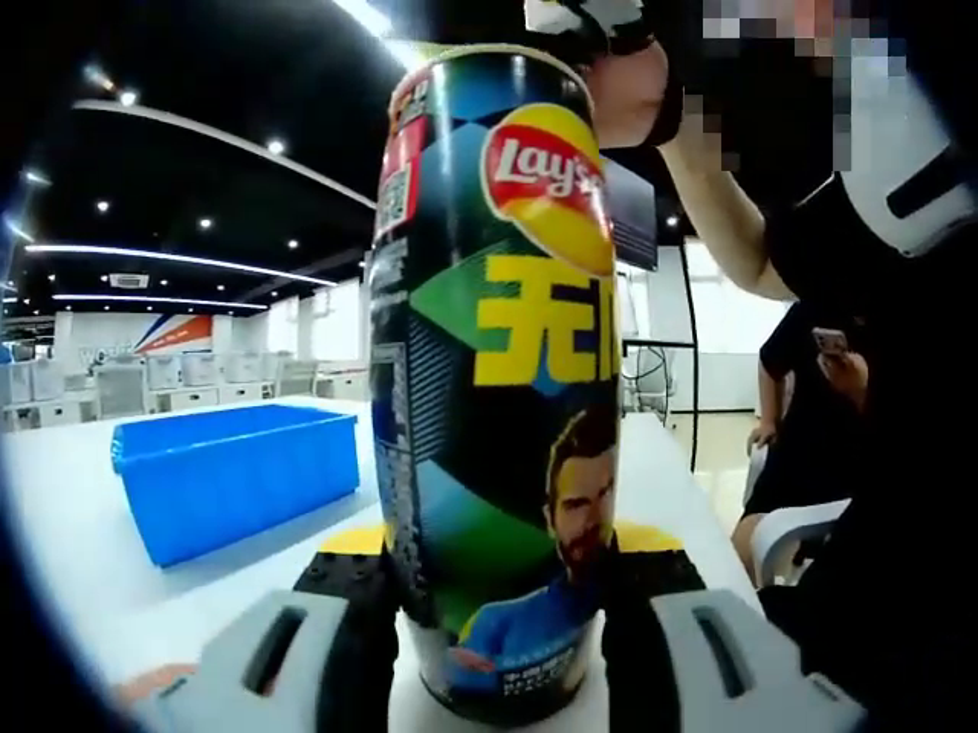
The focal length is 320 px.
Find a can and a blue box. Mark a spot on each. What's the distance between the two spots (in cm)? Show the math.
Can: pixel (494, 332), depth ≈ 5.7 cm
Blue box: pixel (260, 449), depth ≈ 18.1 cm
Difference in the image plane ≈ 18.4 cm
Depth difference = 18.1 − 5.7 = 12.4 cm
Total distance = √(difference in the image plane² + depth difference²) = √(18.4² + 12.4²) = 22.2 cm
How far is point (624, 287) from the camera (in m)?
1.033
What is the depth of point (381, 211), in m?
0.067
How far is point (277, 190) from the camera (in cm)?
255.7
